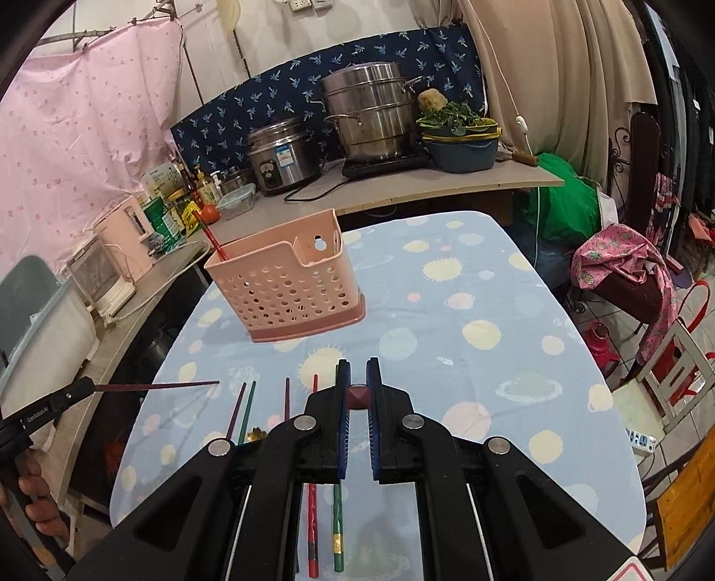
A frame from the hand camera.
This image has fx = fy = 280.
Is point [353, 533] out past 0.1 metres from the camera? Yes.
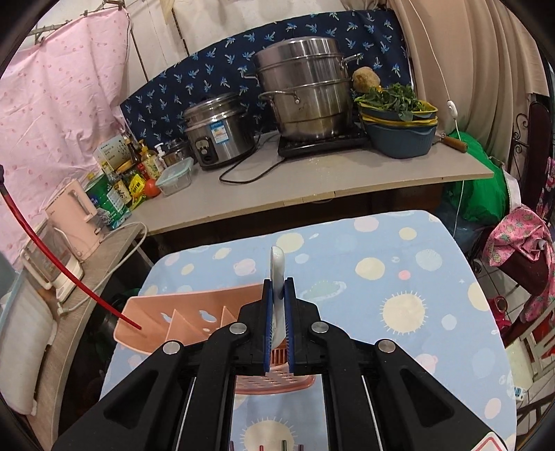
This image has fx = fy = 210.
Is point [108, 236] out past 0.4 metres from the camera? Yes.
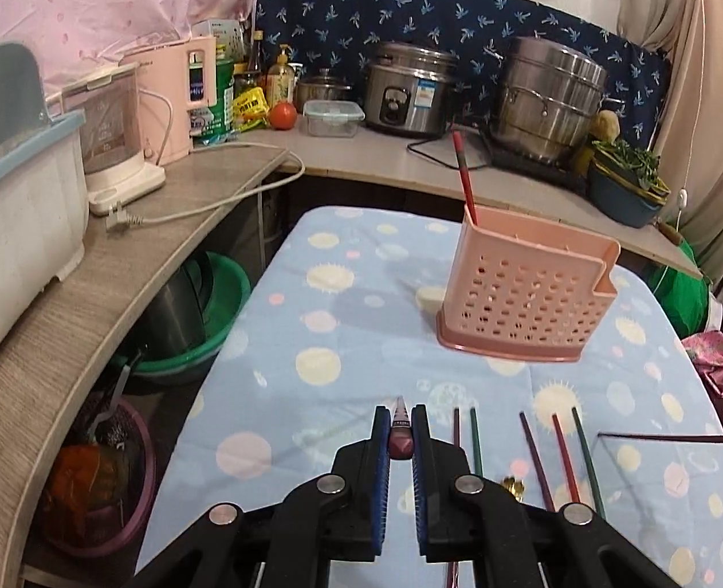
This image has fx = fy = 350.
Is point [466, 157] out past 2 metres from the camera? No.
